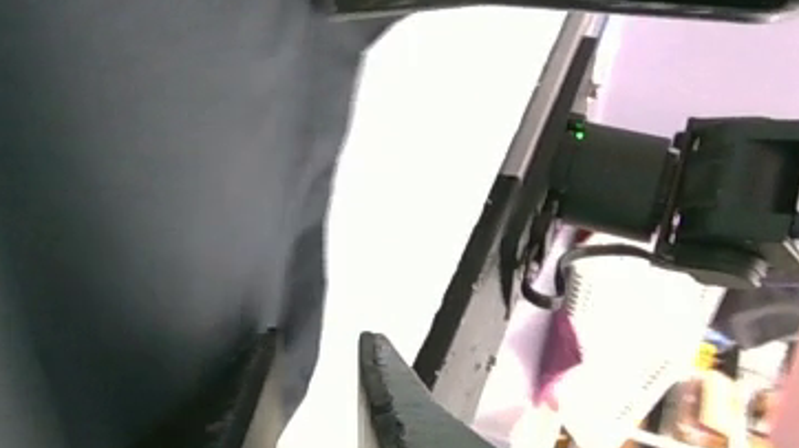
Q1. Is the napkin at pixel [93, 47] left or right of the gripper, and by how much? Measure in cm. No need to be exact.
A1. left: 2

